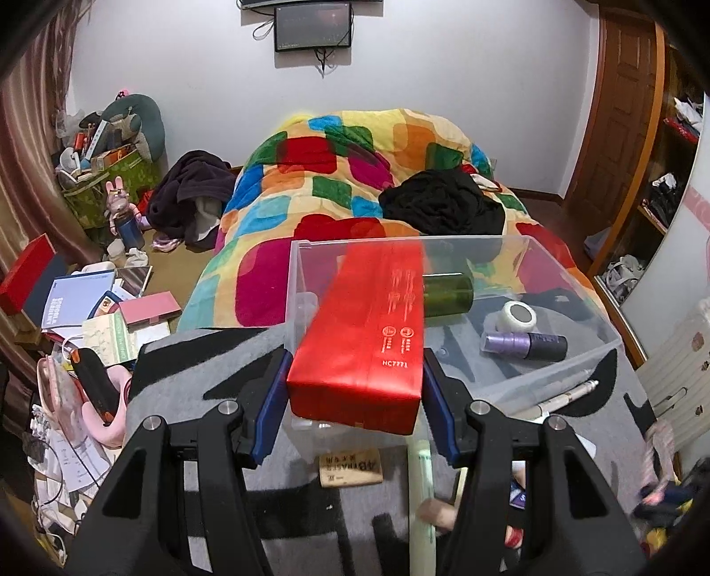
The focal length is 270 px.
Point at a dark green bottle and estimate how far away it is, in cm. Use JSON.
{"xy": [448, 295], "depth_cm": 24.3}
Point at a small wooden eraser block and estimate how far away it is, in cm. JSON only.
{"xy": [351, 468], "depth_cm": 14.6}
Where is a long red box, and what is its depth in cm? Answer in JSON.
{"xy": [373, 328], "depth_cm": 12.0}
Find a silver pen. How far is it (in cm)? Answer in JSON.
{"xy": [566, 398], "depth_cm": 17.1}
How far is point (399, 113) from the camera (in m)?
0.71
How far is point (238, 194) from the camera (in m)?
0.64
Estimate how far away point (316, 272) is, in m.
0.25
